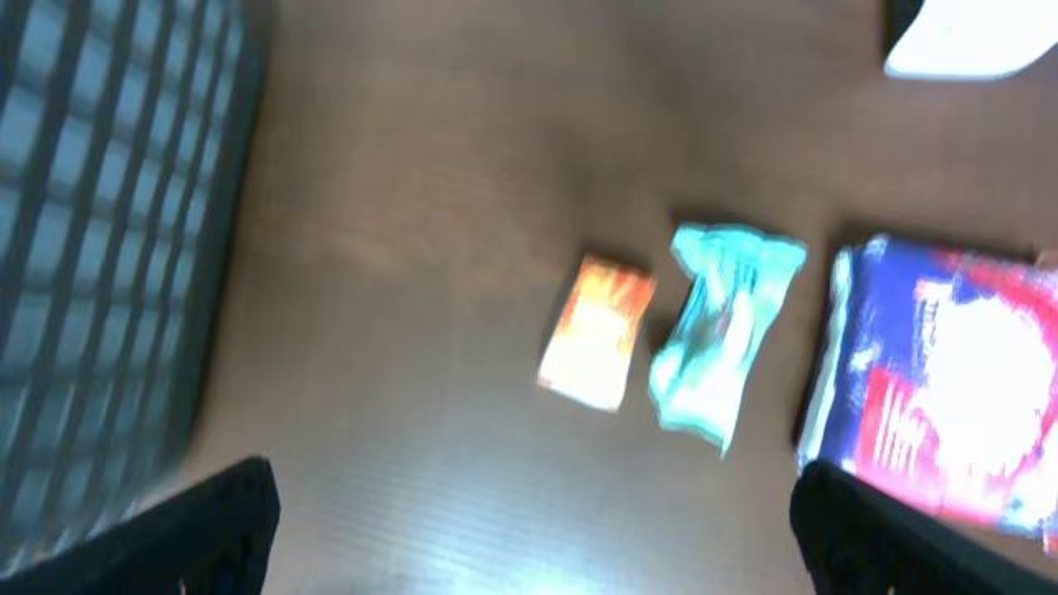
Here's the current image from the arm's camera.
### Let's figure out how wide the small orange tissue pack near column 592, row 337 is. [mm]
Somewhere near 44 mm.

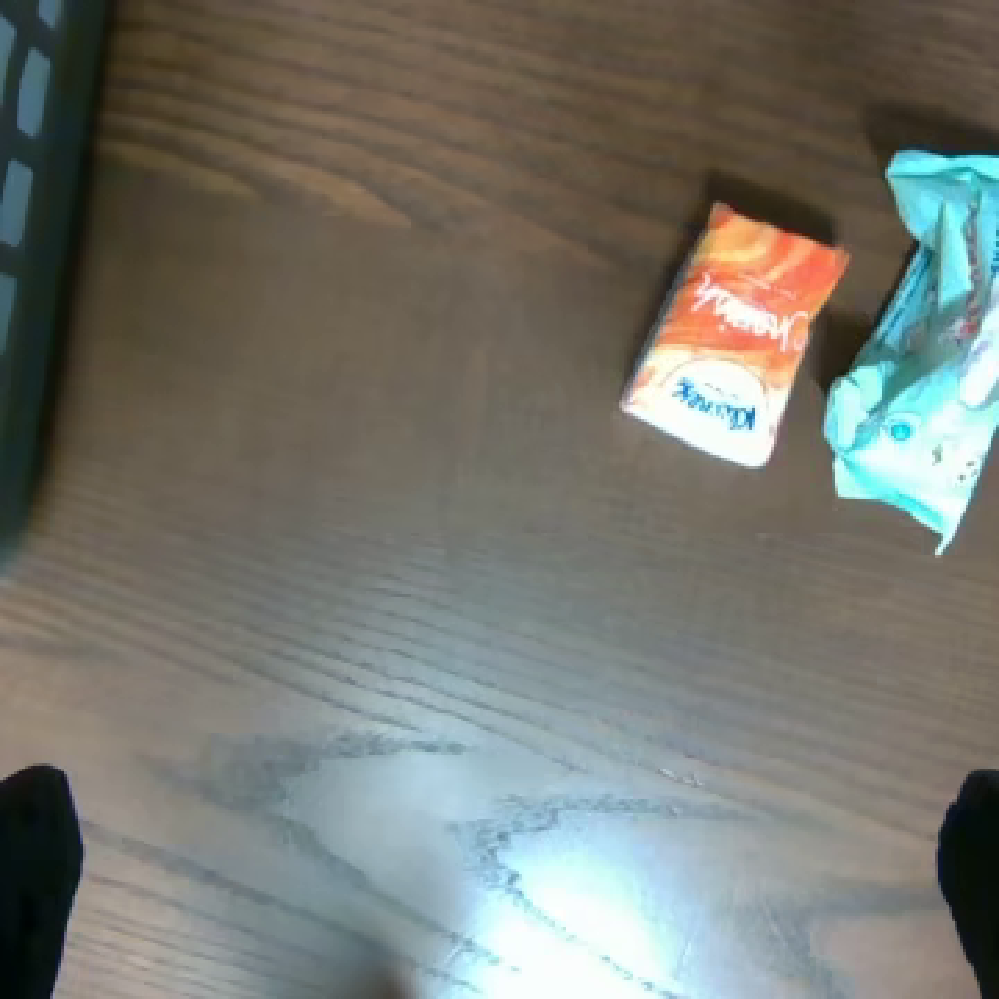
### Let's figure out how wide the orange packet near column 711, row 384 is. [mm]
Somewhere near 46 mm.

